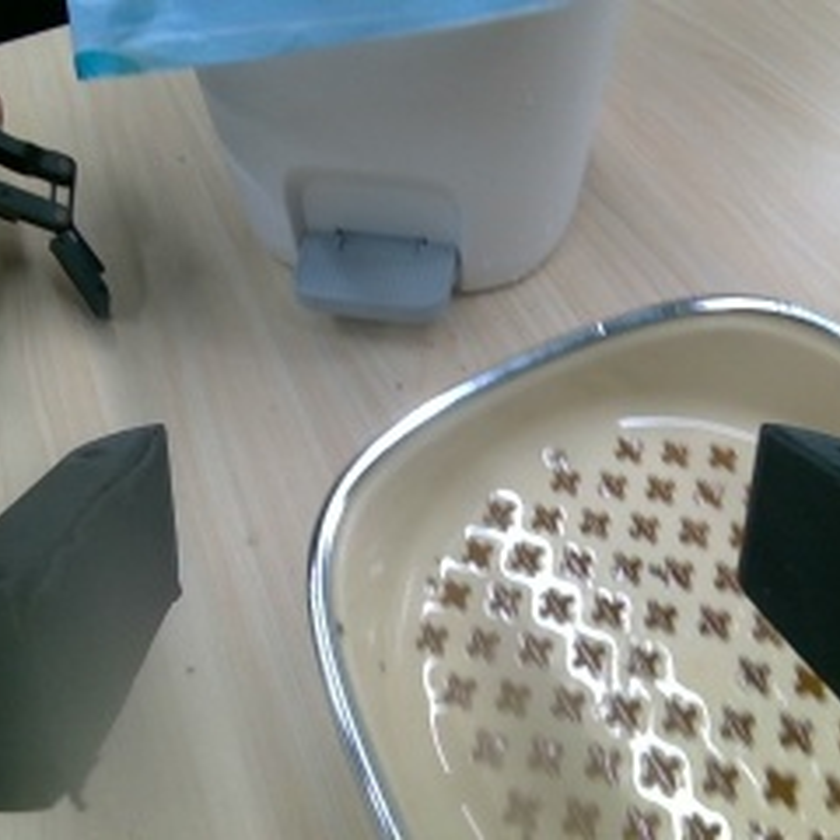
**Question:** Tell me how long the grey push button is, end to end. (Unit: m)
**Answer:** 0.066 meters

